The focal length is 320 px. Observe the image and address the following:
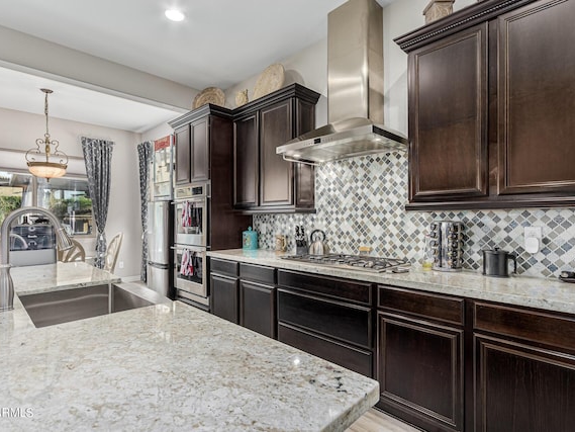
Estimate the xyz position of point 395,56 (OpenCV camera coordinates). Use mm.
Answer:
(882, -1302, 2645)

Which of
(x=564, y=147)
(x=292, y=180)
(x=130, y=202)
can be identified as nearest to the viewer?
(x=564, y=147)

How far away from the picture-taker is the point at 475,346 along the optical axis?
1.67 meters

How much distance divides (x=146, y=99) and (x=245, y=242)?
2112 mm

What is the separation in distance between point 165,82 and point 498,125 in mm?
3723

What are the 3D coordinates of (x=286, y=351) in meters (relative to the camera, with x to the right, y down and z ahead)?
(0.00, 0.36, 0.85)

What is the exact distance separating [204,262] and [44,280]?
1788 millimetres

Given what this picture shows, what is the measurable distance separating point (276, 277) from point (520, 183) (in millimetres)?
1816

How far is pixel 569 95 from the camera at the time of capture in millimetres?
1623

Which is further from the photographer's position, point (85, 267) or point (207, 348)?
point (85, 267)

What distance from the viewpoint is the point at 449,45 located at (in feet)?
6.66

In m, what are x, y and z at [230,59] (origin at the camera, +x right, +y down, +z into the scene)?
(-0.62, -1.73, 3.57)

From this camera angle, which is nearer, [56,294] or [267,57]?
[56,294]

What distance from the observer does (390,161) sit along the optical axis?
2.66m

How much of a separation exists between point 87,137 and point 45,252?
13.4ft

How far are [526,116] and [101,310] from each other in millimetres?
2536

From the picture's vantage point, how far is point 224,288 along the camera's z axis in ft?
10.7

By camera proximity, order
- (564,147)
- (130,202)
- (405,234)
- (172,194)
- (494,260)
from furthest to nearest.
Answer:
(130,202)
(172,194)
(405,234)
(494,260)
(564,147)

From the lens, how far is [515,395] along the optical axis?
1.55 m

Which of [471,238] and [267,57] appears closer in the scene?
[471,238]

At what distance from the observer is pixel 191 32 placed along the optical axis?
120 inches

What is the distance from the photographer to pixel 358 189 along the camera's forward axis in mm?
2884

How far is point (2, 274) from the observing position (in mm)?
1183
